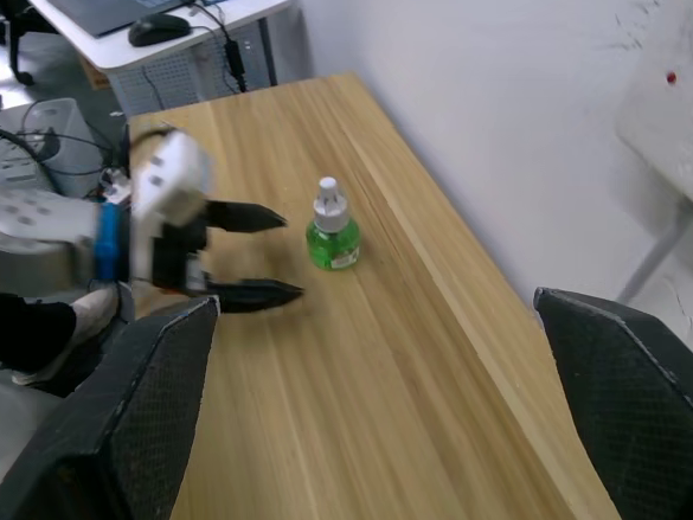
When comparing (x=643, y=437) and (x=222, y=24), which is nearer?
(x=643, y=437)

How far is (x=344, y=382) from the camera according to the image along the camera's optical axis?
32.1cm

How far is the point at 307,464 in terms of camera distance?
286mm

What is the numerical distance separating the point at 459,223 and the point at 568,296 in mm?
330

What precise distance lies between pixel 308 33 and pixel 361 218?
609mm

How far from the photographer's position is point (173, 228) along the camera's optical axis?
0.961 ft

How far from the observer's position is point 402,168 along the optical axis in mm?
473

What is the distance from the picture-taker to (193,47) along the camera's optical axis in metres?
0.82

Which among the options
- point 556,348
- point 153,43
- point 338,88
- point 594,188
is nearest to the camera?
point 556,348

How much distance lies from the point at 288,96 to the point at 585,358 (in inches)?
21.67

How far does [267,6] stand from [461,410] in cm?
83.8

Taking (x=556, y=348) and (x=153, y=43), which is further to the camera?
(x=153, y=43)

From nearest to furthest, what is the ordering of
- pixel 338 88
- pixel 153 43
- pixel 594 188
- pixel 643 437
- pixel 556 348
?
pixel 643 437 → pixel 556 348 → pixel 594 188 → pixel 338 88 → pixel 153 43

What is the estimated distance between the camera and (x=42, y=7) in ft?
3.05

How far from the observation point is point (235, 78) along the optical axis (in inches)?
29.69

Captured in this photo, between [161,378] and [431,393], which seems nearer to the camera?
[161,378]

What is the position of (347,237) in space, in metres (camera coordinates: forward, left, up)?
(0.366, -0.001, 0.018)

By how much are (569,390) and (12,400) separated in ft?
1.31

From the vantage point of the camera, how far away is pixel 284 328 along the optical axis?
0.35 metres

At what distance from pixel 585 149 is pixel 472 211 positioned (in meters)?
0.16

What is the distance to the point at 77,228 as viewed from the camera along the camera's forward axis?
11.23 inches

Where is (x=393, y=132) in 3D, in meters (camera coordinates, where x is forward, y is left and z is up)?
(0.520, -0.054, 0.144)

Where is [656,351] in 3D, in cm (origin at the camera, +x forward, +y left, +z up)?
(7.0, -4.7, -1.4)
